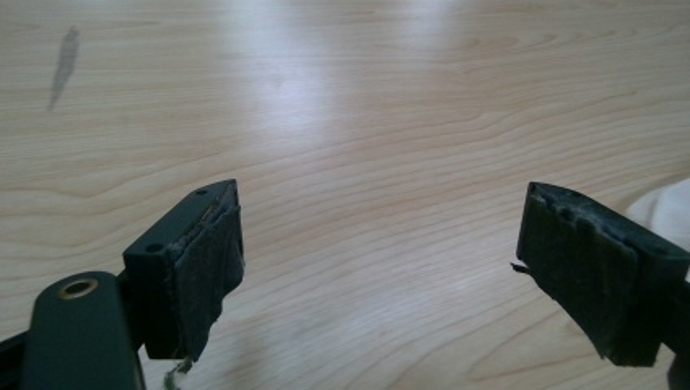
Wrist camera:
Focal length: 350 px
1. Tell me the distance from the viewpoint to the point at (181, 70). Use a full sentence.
The camera sees the point at (181, 70) at a depth of 21.9 cm.
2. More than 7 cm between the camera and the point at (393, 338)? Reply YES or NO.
YES
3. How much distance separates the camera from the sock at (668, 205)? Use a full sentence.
The estimated depth of the sock at (668, 205) from the camera is 19.8 cm.
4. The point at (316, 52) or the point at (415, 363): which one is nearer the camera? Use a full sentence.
Between the point at (316, 52) and the point at (415, 363), the one closer to the camera is the point at (415, 363).
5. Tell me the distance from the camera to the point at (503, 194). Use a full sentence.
The photo places the point at (503, 194) at a depth of 18.6 cm.
